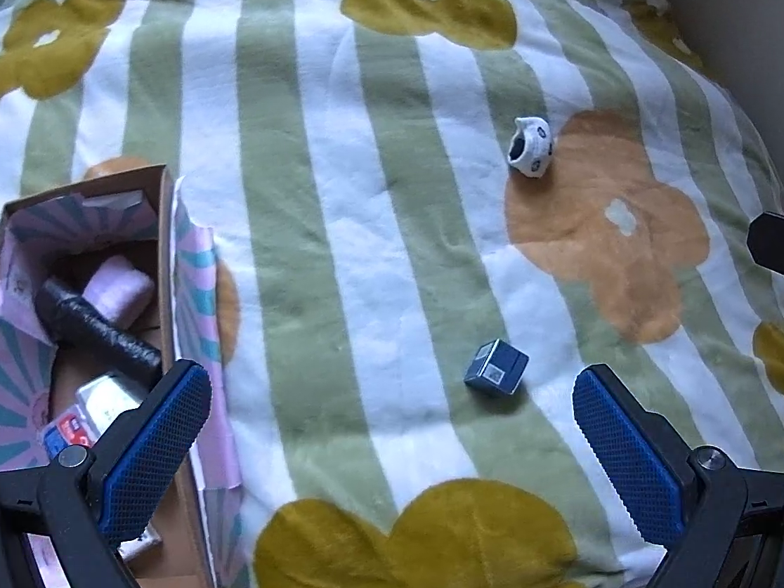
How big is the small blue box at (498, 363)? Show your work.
Physical size ≈ 4.8 cm
Edges: (487, 392), (506, 343)
Apparent size = √((506 − 487)² + (392 − 343)²) = 53 px
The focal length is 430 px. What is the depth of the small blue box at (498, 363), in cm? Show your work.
Distance = focal length × physical size / apparent size = 430 × 4.8 / 53 = 38.9 cm
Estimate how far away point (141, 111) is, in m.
0.442
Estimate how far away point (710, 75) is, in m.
0.701
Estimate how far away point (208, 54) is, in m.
0.470
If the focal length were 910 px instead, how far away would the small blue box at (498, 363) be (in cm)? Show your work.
Distance = focal length × physical size / apparent size = 910 × 4.8 / 53 = 82.4 cm
